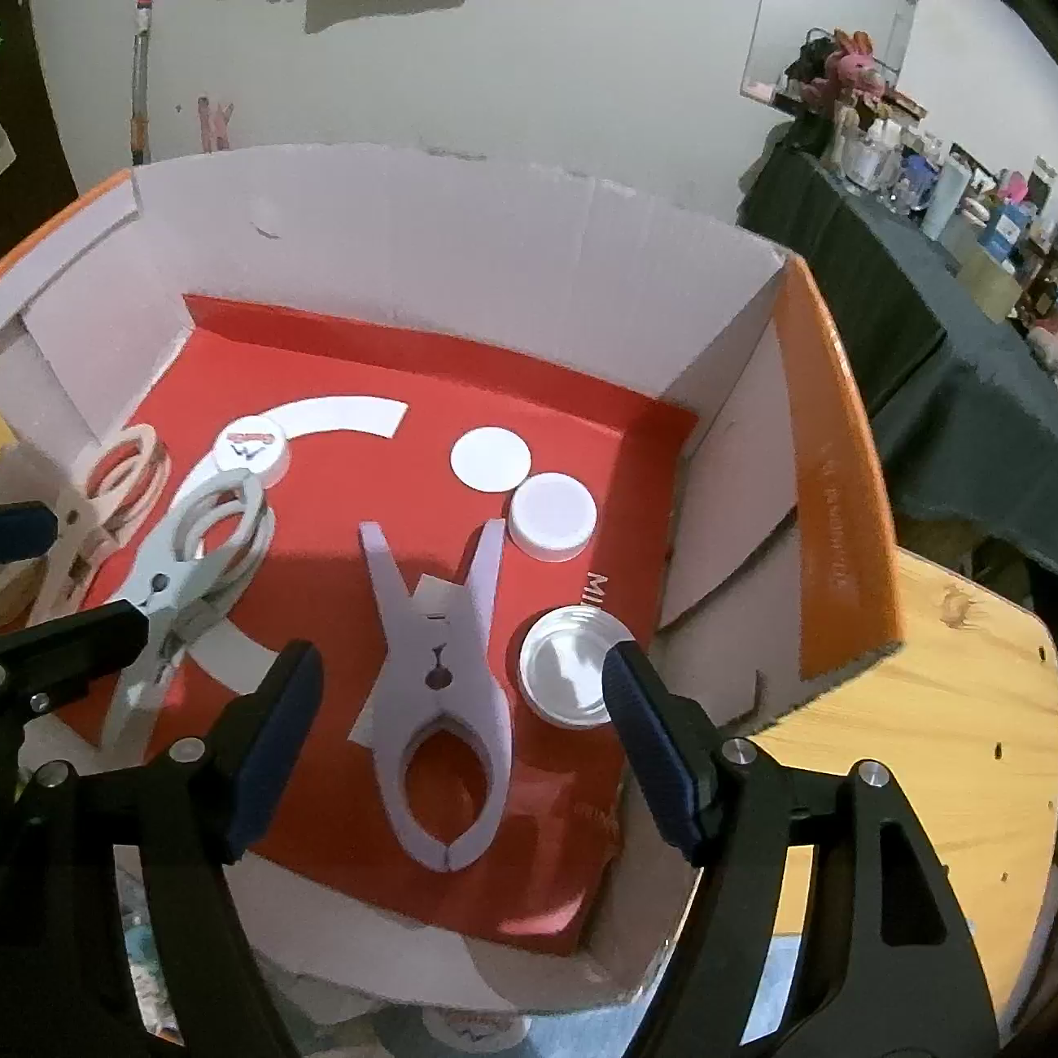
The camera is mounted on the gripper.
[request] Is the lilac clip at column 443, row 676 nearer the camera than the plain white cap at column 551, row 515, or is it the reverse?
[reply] The lilac clip
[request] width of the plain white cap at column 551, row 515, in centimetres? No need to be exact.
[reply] ~3 cm
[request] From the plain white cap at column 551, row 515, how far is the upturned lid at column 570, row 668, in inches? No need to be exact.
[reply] ~2 in
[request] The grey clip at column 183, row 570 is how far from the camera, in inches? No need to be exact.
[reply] ~6 in
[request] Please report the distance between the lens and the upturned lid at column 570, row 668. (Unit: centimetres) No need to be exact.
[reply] ~15 cm
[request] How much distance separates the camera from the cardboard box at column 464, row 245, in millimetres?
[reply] ~161 mm
